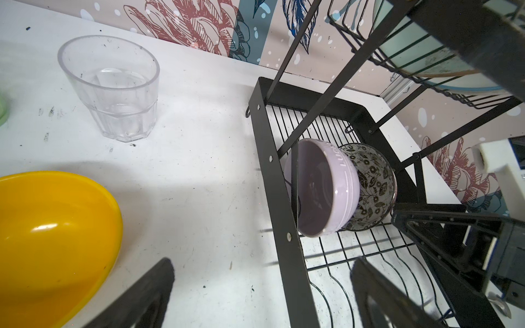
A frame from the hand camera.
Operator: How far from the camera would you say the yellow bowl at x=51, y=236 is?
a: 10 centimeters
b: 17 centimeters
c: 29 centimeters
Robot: b
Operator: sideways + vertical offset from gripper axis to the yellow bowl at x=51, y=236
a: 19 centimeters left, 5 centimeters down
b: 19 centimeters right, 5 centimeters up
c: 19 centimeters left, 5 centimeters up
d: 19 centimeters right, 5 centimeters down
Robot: a
